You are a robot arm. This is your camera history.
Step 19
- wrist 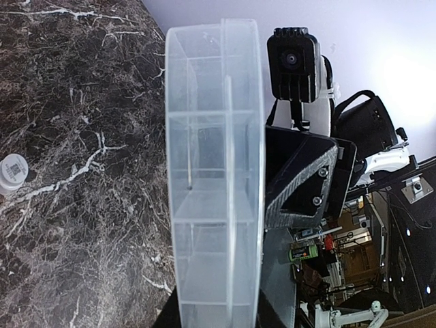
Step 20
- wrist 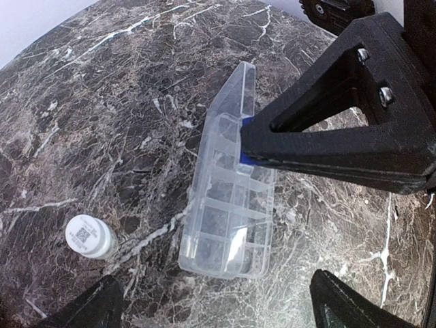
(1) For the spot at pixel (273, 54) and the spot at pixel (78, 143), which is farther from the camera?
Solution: The spot at pixel (273, 54).
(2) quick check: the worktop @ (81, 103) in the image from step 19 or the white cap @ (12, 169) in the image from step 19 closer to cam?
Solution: The white cap.
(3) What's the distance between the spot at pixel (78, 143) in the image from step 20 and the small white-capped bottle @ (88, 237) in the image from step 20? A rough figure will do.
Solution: 12cm.
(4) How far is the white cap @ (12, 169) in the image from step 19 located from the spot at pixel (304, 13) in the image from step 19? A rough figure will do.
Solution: 69cm.
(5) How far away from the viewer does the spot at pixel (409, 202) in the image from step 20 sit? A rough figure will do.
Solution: 24cm.
